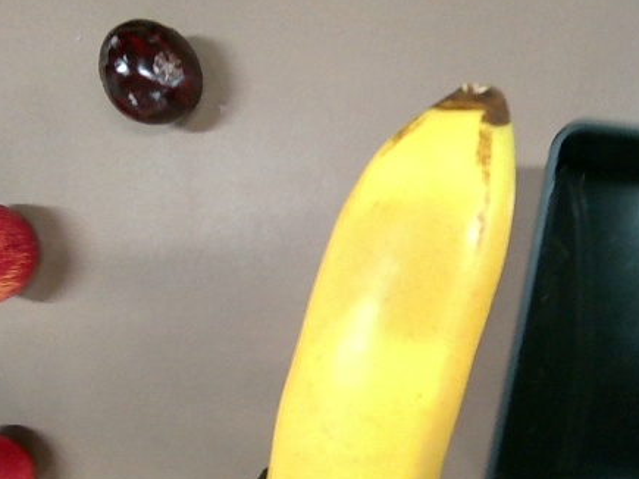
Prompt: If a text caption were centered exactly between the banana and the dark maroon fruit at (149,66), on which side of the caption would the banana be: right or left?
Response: Right.

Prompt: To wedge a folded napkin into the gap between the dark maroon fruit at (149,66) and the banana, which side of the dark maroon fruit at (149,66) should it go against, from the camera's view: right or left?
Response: Right.

